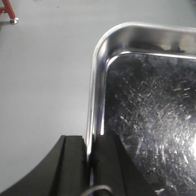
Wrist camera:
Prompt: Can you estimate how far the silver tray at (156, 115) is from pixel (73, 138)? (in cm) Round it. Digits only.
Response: 10

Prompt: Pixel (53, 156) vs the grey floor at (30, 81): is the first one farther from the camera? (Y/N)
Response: N

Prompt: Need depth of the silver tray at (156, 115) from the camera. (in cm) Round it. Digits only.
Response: 19

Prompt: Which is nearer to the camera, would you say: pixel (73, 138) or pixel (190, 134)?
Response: pixel (73, 138)

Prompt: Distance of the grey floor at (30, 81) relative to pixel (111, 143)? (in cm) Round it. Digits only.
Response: 140

